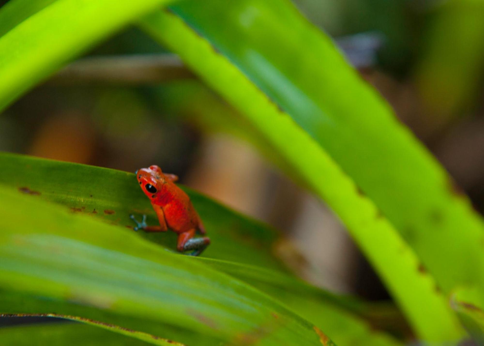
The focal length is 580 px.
How far does the camera sit from the green leaf at (318, 177) in cm? Leave out the unit.
Answer:
14.6
